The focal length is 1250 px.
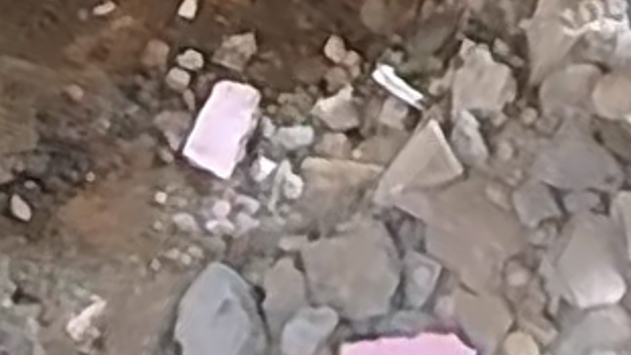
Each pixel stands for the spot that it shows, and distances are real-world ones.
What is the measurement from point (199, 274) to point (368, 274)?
0.15 meters

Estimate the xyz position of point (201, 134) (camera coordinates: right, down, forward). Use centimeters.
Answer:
(-9.8, -3.7, 108.5)

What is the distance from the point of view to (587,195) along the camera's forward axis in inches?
39.43

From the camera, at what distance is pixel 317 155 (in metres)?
1.04

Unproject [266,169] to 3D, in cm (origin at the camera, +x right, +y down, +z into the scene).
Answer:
(-4.1, -0.7, 107.2)

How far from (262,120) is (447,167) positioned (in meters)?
0.18

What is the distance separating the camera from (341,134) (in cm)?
106.4

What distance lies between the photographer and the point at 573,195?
3.284 ft

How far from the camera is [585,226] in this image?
1001mm

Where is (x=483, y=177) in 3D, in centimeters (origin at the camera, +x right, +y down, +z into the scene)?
(12.7, -0.1, 98.9)

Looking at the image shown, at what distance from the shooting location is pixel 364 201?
100.1 centimetres

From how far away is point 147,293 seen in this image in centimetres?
103.9

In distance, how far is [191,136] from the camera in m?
1.09

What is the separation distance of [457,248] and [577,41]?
0.18 m

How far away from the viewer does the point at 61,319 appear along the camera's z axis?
1040 mm

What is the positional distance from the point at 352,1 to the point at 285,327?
29.6 centimetres

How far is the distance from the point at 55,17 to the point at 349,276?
34.1 cm
